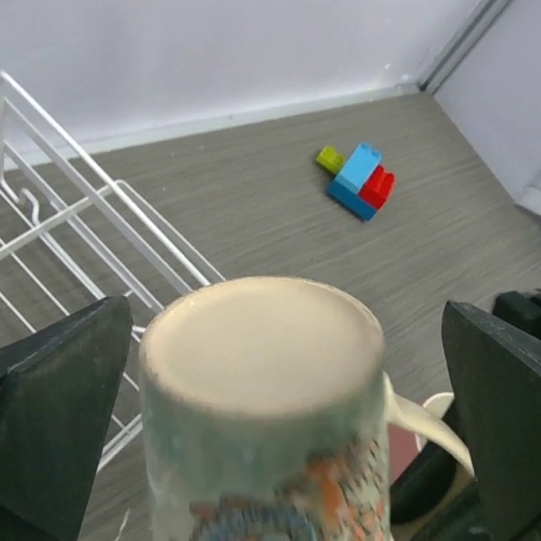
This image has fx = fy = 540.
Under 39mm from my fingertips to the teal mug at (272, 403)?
Yes.

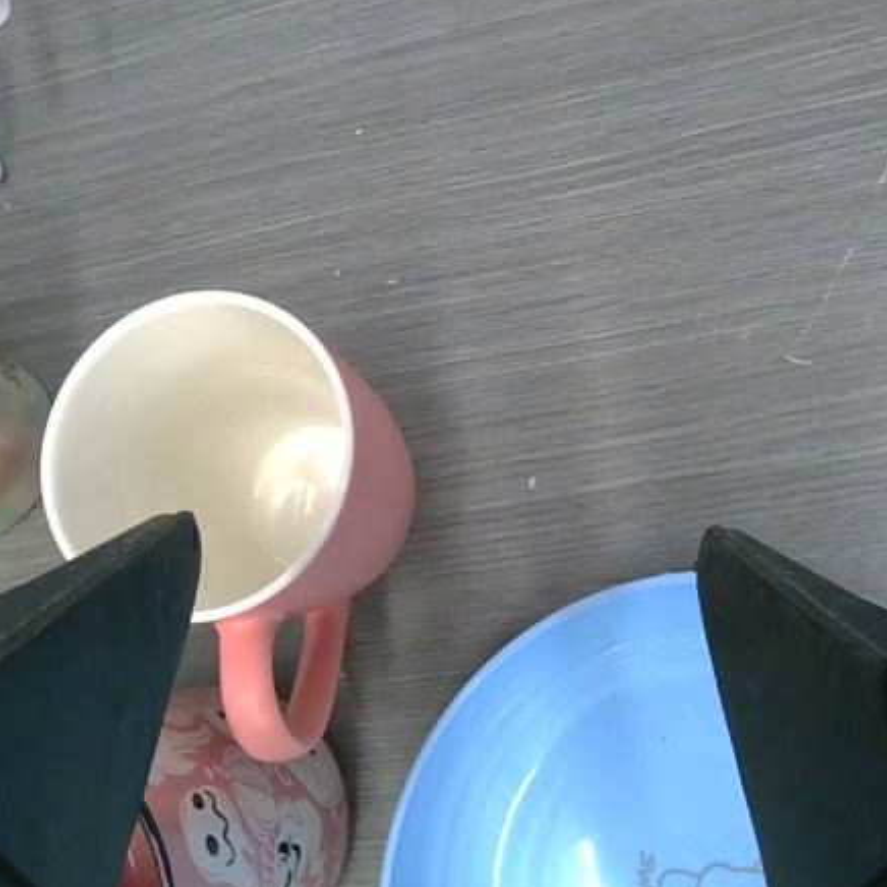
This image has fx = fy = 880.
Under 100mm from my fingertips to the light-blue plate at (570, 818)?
No.

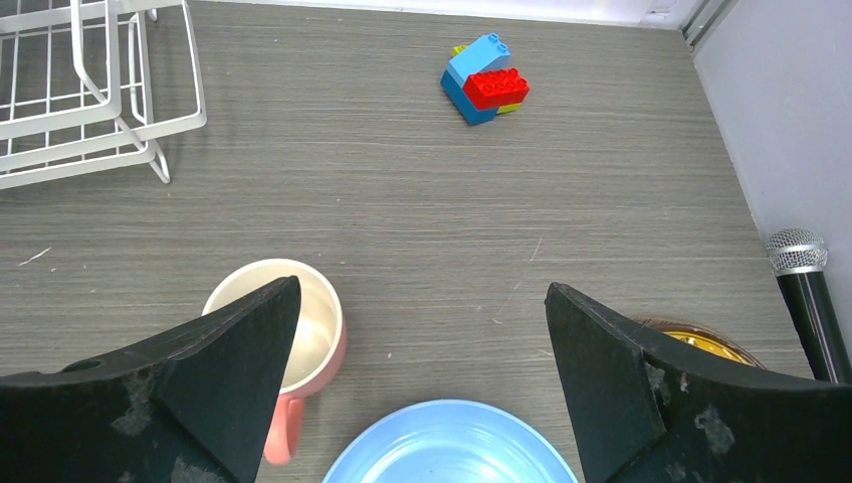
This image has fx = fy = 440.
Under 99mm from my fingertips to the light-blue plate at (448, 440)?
No.

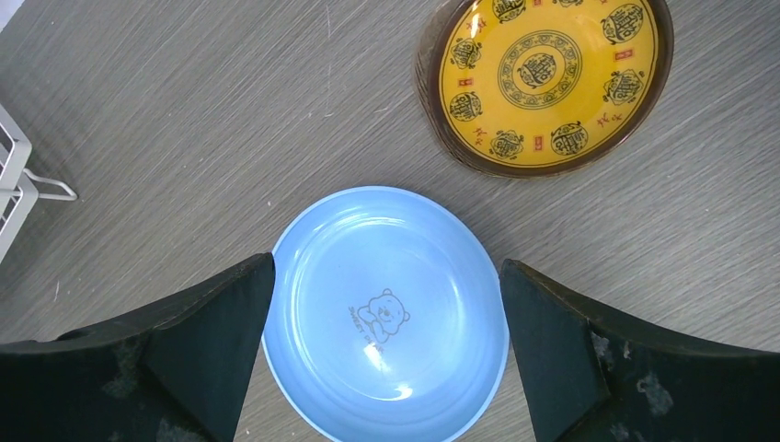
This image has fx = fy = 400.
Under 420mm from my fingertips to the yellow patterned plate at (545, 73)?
Yes.

